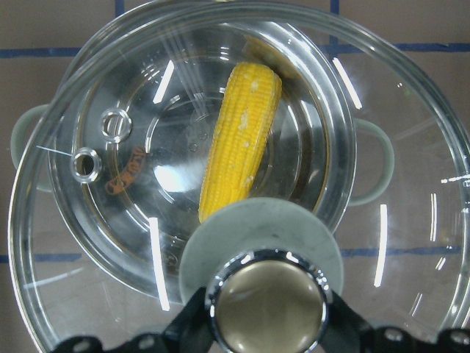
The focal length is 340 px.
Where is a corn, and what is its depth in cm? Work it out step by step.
Pixel: (252, 95)
Edges: (213, 138), (263, 153)
Apparent size = √((263 - 213)² + (153 - 138)²) = 52 px
True size ≈ 4.7 cm
Depth = focal length × true size / apparent size = 340 × 4.7 / 52 = 30.7 cm
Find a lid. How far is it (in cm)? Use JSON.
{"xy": [402, 237], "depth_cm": 40.9}
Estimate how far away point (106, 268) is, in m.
0.24
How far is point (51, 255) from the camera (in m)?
0.41
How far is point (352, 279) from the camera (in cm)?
41.2
